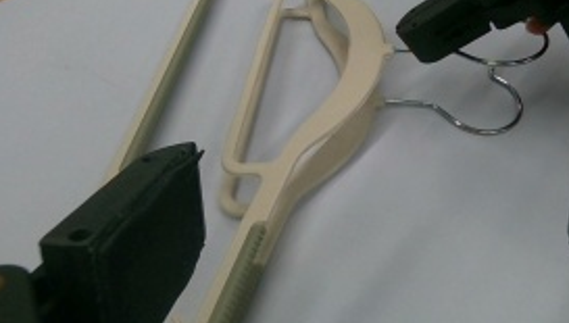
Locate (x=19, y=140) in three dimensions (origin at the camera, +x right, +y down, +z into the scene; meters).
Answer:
(-0.138, -0.012, 0.256)

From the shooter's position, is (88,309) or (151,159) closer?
(88,309)

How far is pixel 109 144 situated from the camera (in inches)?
9.79

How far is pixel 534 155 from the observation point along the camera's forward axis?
21.7 centimetres

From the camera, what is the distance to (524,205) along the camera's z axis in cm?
20.2

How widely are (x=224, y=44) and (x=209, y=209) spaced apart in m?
0.118

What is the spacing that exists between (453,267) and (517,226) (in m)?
0.038

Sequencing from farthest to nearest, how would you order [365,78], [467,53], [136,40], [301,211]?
1. [136,40]
2. [467,53]
3. [365,78]
4. [301,211]

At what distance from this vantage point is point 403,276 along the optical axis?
0.623ft

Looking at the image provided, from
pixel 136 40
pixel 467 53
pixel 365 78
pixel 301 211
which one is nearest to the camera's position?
pixel 301 211

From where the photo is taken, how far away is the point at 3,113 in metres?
0.269

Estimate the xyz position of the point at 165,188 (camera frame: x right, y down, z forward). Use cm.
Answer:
(-2.0, 0.5, 8.2)

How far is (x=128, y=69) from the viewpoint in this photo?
0.283 meters

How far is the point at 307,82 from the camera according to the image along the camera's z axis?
0.262m

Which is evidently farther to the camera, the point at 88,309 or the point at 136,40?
the point at 136,40

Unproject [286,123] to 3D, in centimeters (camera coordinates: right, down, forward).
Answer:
(0.2, -2.0, 24.5)

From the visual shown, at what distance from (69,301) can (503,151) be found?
0.691 feet

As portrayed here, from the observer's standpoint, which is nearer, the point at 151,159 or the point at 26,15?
the point at 151,159

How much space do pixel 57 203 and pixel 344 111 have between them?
0.480ft

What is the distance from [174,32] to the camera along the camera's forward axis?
300 millimetres

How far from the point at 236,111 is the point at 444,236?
127 mm

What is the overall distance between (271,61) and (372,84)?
69mm

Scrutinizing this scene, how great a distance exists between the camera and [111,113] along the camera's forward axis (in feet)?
0.860
